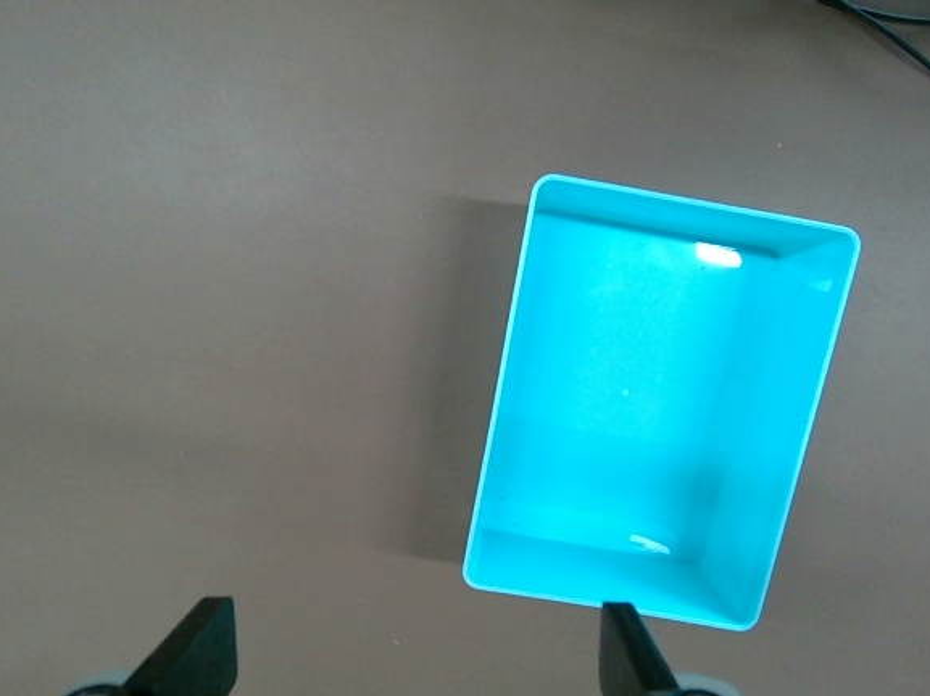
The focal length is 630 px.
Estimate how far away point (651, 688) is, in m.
0.113
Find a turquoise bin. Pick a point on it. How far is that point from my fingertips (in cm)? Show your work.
Where the fingertips would meet: pixel (423, 616), depth: about 16.4 cm
Turquoise bin: pixel (674, 323), depth: about 55.8 cm
Ahead = object depth - fingertip depth = 55.8 - 16.4 = 39.4 cm
Right of the fingertips: about 19.9 cm
Down from the fingertips: about -11.9 cm
Straight-line distance = sqrt(ahead^2 + right^2 + down^2) = sqrt(39.4^2 + 19.9^2 + (-11.9)^2) = 45.7 cm
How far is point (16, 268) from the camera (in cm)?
55.6
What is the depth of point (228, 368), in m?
0.569
